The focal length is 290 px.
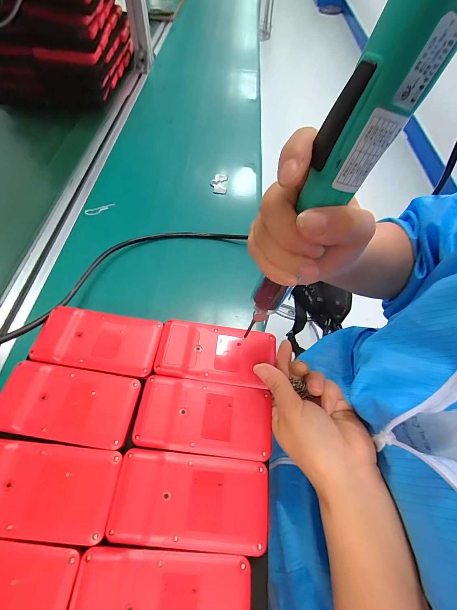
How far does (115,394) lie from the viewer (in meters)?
0.263

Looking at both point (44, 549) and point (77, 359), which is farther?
point (77, 359)

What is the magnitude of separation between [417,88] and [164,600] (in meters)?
0.329

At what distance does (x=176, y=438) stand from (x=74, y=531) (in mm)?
93

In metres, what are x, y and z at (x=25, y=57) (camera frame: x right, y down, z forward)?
(-0.435, -0.530, 0.611)

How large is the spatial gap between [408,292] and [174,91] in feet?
3.546

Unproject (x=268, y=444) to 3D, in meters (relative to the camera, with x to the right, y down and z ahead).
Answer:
(0.035, 0.122, 0.250)

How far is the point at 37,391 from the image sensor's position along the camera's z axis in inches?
10.14

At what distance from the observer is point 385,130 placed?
139 millimetres

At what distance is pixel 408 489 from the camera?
19.4 cm

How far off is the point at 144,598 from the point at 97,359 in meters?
0.184

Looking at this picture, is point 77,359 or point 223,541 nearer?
point 223,541

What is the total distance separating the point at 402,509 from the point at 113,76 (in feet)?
3.203

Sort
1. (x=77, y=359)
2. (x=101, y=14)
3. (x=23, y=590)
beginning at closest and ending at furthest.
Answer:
(x=23, y=590) < (x=77, y=359) < (x=101, y=14)

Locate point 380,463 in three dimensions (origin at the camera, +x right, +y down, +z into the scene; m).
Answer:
(0.118, 0.123, 0.221)

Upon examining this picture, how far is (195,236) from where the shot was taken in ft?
1.473

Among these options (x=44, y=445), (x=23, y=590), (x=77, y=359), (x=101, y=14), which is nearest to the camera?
(x=23, y=590)

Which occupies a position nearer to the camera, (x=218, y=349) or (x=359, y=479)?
(x=359, y=479)

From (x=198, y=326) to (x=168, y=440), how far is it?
4.44 inches

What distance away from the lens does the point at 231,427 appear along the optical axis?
0.256 m

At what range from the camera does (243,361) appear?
0.949 ft

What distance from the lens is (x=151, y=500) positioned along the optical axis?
22.2cm

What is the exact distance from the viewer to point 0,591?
0.627ft
